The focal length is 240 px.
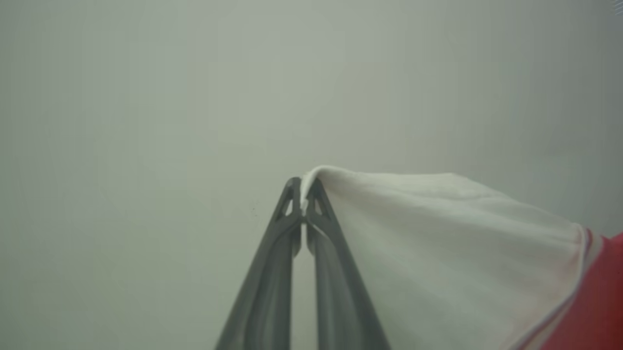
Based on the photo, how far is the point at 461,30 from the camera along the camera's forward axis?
0.415 meters

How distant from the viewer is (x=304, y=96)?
1.315 feet

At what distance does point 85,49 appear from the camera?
377 mm

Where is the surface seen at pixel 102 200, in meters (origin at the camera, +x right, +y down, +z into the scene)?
(-0.341, 0.057, 0.381)

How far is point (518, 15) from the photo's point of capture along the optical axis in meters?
0.423

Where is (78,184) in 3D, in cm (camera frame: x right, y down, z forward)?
(-38.4, 3.1, 38.0)

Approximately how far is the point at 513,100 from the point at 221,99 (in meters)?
0.516

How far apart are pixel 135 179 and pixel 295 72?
1.037 ft

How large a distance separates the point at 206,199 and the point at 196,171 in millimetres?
49

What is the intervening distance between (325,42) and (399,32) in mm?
133

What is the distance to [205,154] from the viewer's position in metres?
0.390

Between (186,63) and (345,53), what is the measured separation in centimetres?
26.5

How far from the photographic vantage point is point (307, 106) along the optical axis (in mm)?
402

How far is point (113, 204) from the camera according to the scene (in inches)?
15.04

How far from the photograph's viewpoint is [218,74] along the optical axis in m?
0.388

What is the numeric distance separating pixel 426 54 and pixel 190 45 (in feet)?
1.321

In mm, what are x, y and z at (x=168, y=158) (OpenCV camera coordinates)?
(-230, -13, 385)

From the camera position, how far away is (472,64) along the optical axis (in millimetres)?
414
